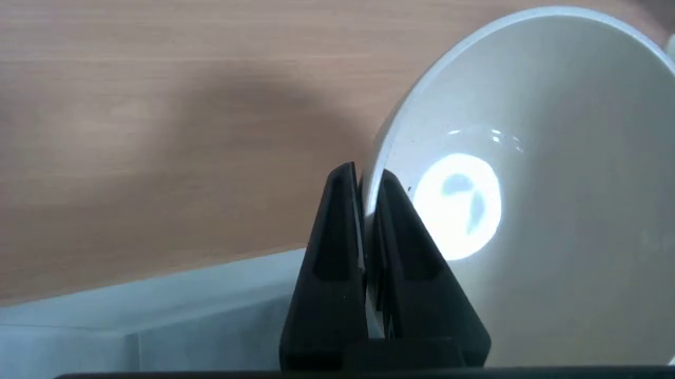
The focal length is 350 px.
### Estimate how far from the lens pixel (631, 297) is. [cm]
Relative to the camera, pixel (631, 297) sits at a depth of 14.0cm.

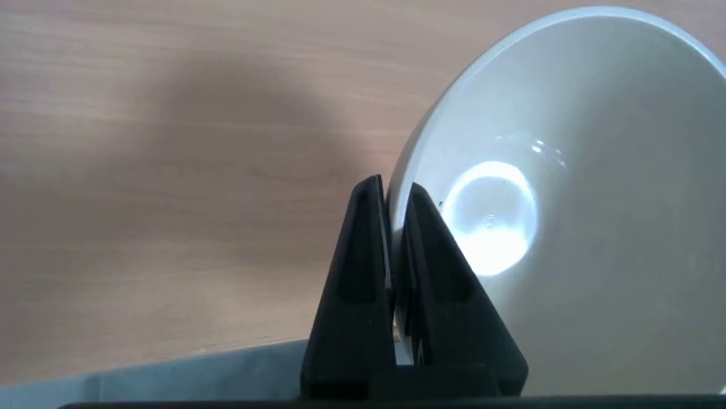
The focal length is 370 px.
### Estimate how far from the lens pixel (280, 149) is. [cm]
Relative to the camera, pixel (280, 149) sits at a depth of 24.1cm.

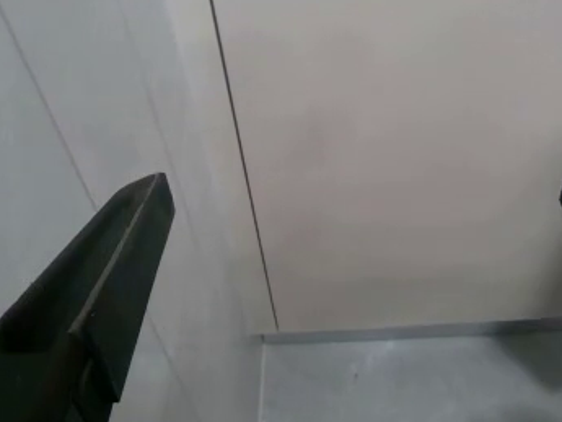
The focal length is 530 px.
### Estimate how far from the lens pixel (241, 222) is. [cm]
Relative to the camera, pixel (241, 222) sits at a depth of 54.6cm.

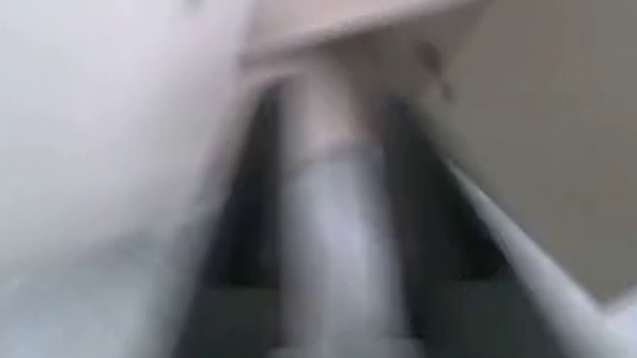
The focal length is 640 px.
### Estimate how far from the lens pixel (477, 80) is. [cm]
Relative to the camera, pixel (477, 80) sits at a depth of 85.9cm.

